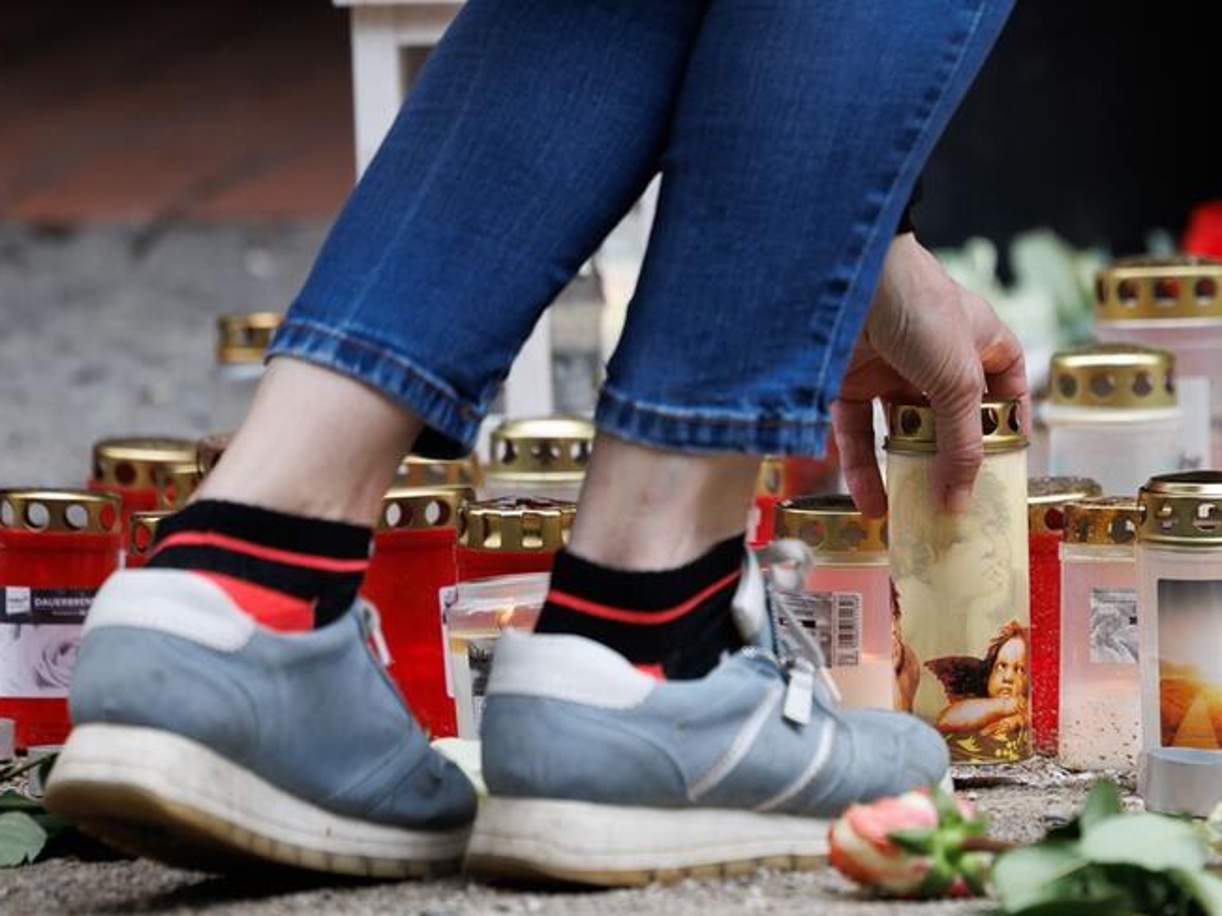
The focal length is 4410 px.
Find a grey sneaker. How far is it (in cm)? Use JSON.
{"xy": [676, 763], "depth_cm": 215.0}
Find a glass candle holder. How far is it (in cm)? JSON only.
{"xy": [965, 584], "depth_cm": 252.3}
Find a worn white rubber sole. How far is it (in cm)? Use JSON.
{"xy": [222, 811], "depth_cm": 210.0}
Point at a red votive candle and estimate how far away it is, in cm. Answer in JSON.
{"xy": [1048, 599], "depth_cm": 259.5}
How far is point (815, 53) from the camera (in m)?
2.127
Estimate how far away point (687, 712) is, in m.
2.151
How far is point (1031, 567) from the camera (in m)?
2.597
